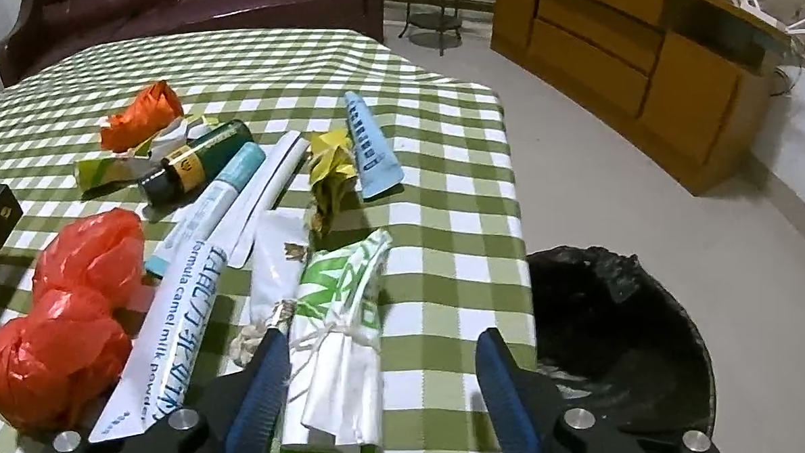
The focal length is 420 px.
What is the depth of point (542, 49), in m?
1.681
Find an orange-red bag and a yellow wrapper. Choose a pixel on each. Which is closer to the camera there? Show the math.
Orange-red bag: at (96, 254), depth ≈ 13.0 cm
Yellow wrapper: at (333, 168), depth ≈ 18.3 cm
Compare the depths: 13.0 < 18.3
Closer to the camera: orange-red bag
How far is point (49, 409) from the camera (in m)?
0.099
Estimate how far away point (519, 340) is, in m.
0.148
